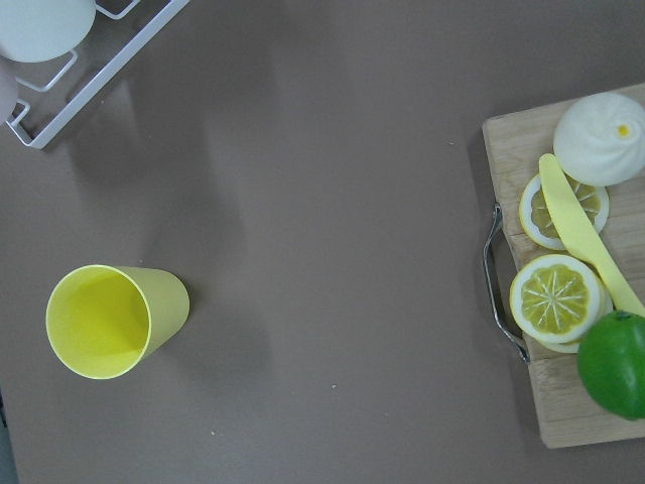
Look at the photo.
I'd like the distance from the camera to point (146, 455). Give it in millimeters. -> Depth: 396mm.
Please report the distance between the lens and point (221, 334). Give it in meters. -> The camera is 0.384m from point (221, 334).
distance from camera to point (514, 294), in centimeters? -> Its depth is about 31.7cm.
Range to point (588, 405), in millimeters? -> That's 328mm.
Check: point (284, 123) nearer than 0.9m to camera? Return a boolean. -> True
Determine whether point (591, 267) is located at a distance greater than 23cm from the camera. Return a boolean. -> True
